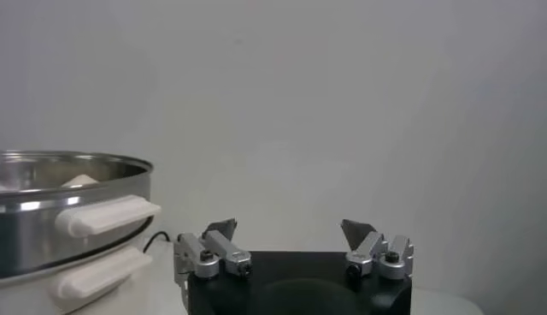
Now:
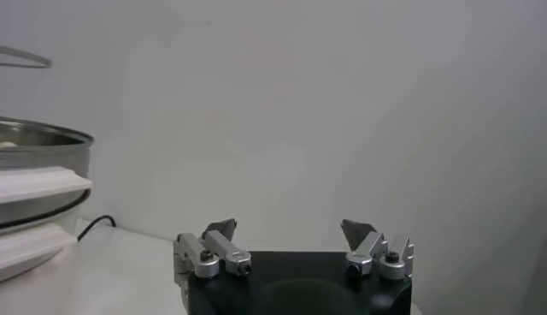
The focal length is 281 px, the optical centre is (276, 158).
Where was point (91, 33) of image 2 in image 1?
[132, 64]
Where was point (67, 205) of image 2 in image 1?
[139, 227]
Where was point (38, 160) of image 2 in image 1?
[116, 192]
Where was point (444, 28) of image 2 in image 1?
[478, 16]
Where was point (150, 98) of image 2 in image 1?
[191, 119]
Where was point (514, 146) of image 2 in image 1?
out of view
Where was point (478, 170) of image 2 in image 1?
[531, 158]
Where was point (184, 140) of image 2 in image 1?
[225, 155]
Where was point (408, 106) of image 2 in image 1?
[447, 100]
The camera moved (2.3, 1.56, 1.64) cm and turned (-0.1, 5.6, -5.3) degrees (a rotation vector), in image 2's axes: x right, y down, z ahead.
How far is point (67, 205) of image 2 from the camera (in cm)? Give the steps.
In image 1: (139, 227)
Lens distortion: small
Corrected for the turn = (139, 227) rotated by (0.1, -5.6, 5.3) degrees = (97, 215)
Disparity in x = 97 - 67 = 30 px
Pixels from centre = 97 - 276 = -179 px
Depth = (focal length * move right - pixels from centre * move ahead) / disparity = (281 * 2.3 - (-179) * 1.64) / 30 = (646.3 - (-293.56)) / 30 = 939.86 / 30 = 31.3 cm
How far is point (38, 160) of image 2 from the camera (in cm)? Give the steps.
In image 1: (116, 192)
Lens distortion: small
Corrected for the turn = (116, 192) rotated by (0.1, -5.6, 5.3) degrees = (75, 176)
Disparity in x = 75 - 38 = 37 px
Pixels from centre = 75 - 276 = -201 px
Depth = (focal length * move right - pixels from centre * move ahead) / disparity = (281 * 2.3 - (-201) * 1.64) / 37 = (646.3 - (-329.64)) / 37 = 975.94 / 37 = 26.4 cm
